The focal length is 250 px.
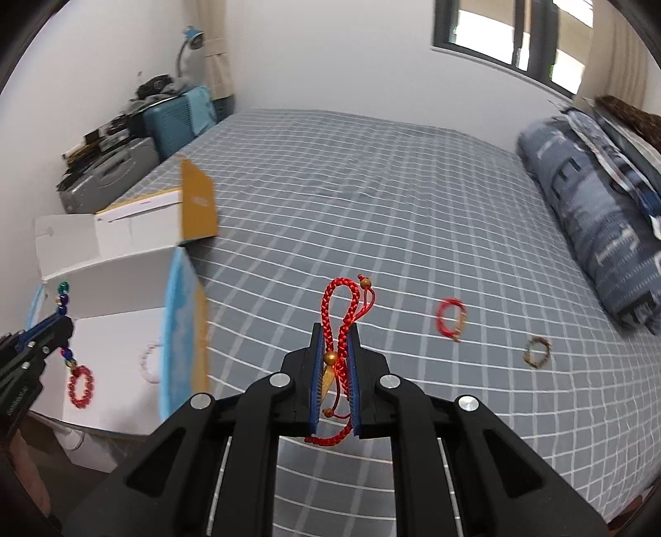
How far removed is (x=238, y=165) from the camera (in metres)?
0.745

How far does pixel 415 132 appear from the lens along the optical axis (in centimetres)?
91.2

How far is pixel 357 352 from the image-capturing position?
0.310 feet

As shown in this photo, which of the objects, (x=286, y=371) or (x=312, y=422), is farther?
(x=286, y=371)

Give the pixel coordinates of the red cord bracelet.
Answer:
(345, 314)

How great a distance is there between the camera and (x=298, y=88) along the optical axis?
3.191 ft

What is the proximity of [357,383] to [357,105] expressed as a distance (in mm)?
1192

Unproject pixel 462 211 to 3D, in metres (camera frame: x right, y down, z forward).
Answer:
(0.335, -0.154, 0.614)

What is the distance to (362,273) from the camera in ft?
1.434

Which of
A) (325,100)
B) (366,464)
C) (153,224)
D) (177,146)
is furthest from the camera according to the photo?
(325,100)

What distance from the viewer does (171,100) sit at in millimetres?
761

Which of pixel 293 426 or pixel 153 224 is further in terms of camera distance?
pixel 153 224

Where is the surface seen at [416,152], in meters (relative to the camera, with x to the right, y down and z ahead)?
(0.286, -0.426, 0.826)

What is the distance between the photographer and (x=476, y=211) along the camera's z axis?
0.618m

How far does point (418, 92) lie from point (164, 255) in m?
1.098

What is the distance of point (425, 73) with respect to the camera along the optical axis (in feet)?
2.572

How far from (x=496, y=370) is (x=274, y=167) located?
0.770 metres

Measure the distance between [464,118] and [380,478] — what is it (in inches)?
48.06
